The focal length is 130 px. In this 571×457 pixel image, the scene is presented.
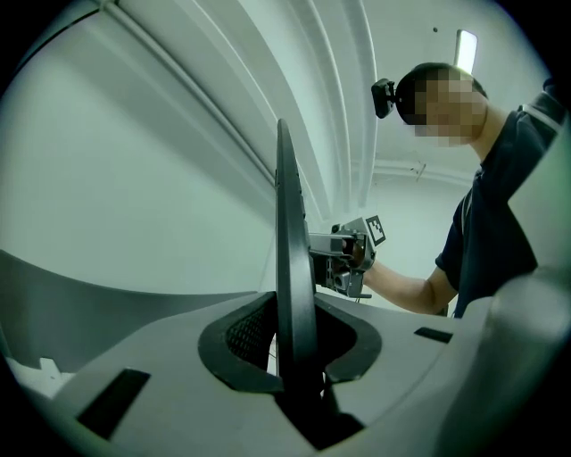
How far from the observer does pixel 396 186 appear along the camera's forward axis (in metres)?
2.02

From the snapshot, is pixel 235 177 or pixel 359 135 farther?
pixel 359 135

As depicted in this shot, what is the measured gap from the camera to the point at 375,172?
2.15 meters

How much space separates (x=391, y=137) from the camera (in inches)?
61.39

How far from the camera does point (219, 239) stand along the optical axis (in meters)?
0.64

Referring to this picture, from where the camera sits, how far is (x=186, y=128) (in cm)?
43.6

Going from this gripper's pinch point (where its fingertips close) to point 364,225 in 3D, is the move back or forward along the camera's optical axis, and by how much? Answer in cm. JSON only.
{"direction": "forward", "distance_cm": 8.7}

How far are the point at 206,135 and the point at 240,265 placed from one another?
0.73m

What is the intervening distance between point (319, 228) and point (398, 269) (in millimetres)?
1294

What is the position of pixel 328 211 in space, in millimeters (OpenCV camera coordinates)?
(622, -224, 1866)

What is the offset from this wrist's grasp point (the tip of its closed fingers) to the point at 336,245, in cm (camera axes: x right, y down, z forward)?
(6.6, -2.8, 7.6)

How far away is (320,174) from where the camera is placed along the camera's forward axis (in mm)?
1210

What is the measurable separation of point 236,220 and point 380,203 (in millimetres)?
2299

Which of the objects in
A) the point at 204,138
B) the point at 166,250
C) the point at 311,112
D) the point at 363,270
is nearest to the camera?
the point at 363,270

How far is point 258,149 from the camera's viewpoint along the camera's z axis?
79.2 centimetres

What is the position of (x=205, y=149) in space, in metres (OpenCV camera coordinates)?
(-0.380, -0.374, 0.536)

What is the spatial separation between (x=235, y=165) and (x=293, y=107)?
1.695 ft

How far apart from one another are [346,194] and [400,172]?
5.074ft

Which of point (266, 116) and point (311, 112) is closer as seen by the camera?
point (266, 116)

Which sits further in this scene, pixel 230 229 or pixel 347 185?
pixel 347 185

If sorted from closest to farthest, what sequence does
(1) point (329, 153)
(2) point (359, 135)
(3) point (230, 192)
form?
1. (3) point (230, 192)
2. (1) point (329, 153)
3. (2) point (359, 135)

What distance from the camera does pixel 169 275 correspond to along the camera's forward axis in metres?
0.42

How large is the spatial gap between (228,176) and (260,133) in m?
0.31

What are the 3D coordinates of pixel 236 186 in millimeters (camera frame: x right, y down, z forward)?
(-279, -235, 734)

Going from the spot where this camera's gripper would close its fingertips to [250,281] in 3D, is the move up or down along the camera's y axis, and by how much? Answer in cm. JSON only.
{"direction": "down", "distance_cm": 31.3}

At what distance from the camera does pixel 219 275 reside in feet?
2.09

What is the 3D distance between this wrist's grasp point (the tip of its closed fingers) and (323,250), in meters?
0.09
